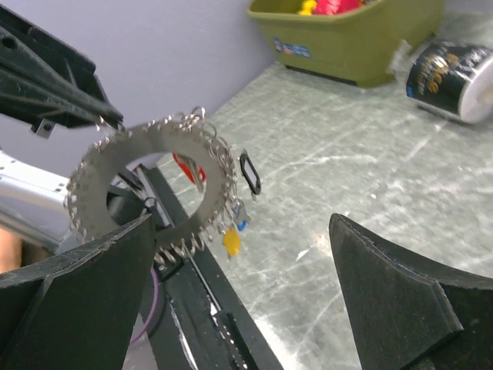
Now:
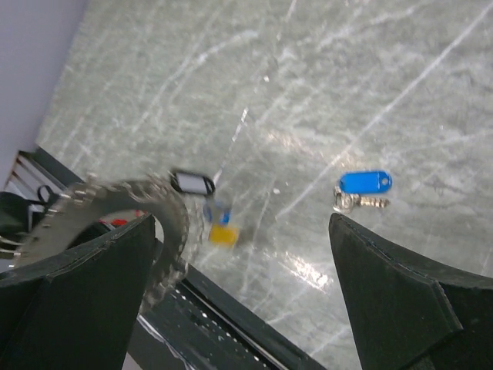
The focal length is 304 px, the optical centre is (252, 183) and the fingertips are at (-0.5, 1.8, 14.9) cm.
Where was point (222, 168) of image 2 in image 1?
[310, 248]
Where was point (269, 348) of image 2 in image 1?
out of view
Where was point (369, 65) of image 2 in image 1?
[467, 221]
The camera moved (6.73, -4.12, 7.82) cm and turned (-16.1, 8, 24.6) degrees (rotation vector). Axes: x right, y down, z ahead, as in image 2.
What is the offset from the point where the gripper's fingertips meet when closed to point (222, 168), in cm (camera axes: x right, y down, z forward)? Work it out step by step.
Match in image 1: (310, 248)
Lens distortion: small
With the camera's turn undone = (310, 248) rotated by (16.1, -8, -24.6) degrees = (271, 143)
Shift in x = 271 − 222 = 49 px
Pixels from centre = 271 − 252 = 19 px
Depth = (focal length × move right − pixels from centre × move ahead) / shift = (304 × 6.73 − 19 × 7.82) / 49 = (2045.92 − 148.58) / 49 = 1897.34 / 49 = 38.7 cm
Right of the camera = (x − centre x) × depth / focal length = (222 − 252) × 38.7 / 304 = -3.8 cm
Down from the camera = (y − centre y) × depth / focal length = (168 − 183) × 38.7 / 304 = -1.9 cm
Offset = (right, down, depth) − fingertips = (-3.8, -1.9, 38.7) − (-0.5, 1.8, 14.9) = (-3.3, -3.7, 23.8) cm
Between the fingers? no
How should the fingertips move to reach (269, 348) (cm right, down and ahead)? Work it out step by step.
Match in image 1: out of view, so can't triangulate
Estimated depth ≈ 32.2 cm
Right of the camera = (x − centre x) × depth / focal length = (269 − 252) × 32.2 / 304 = 1.8 cm
Down from the camera = (y − centre y) × depth / focal length = (348 − 183) × 32.2 / 304 = 17.5 cm
Offset = (right, down, depth) − fingertips = (1.8, 17.5, 32.2) − (-0.5, 1.8, 14.9) = (2.3, 15.7, 17.3) cm
Between the fingers? no
